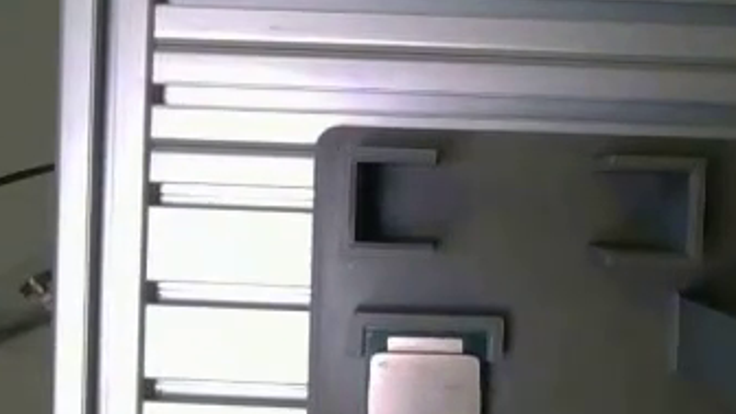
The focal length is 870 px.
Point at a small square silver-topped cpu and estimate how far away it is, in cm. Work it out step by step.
Location: (421, 393)
Opposite edges: (369, 403), (480, 403)
Span in the image = 480 - 369 = 111 px
Real span ≈ 4.2 cm
Depth = focal length · real span / span in the image = 870 · 4.2 / 111 = 32.9 cm
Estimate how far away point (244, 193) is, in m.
0.348
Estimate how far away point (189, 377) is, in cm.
35.0
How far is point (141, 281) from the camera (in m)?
0.349
